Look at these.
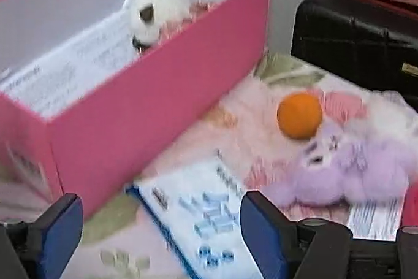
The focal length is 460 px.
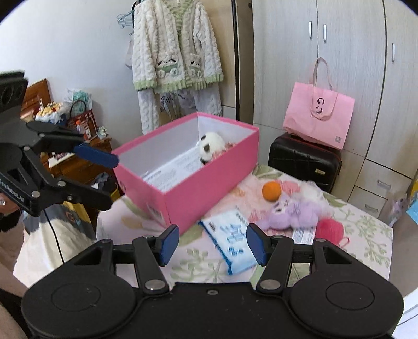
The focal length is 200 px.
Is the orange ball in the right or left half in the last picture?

right

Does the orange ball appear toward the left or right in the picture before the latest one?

right

